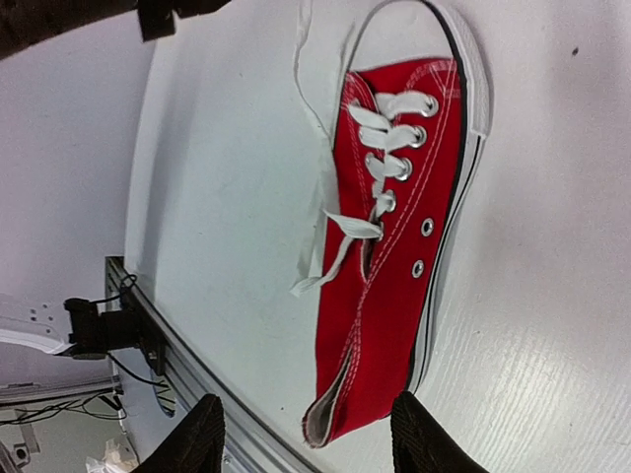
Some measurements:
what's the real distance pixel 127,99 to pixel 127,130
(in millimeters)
It comes to 61 millimeters.
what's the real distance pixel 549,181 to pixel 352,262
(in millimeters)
It comes to 111 millimeters.
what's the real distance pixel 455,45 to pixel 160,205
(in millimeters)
It comes to 443 millimeters.
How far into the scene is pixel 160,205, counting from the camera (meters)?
Close to 0.47 meters.
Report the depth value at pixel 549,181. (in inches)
Maybe 5 inches.
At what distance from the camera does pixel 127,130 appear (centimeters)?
The camera is 56 centimeters from pixel 127,130.
